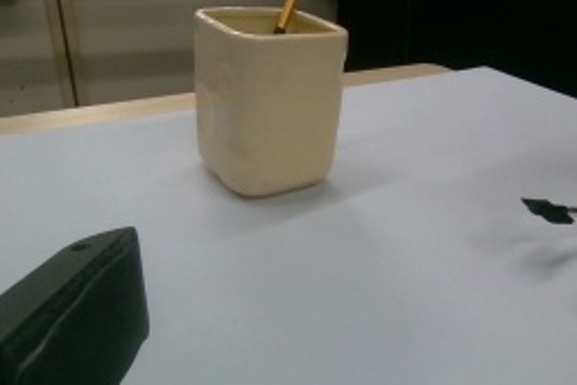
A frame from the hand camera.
From the lens, the cream square cup at (x=268, y=73) is about 28 centimetres away.
To fit around the cream square cup at (x=268, y=73), the fingers should spread 10 centimetres.
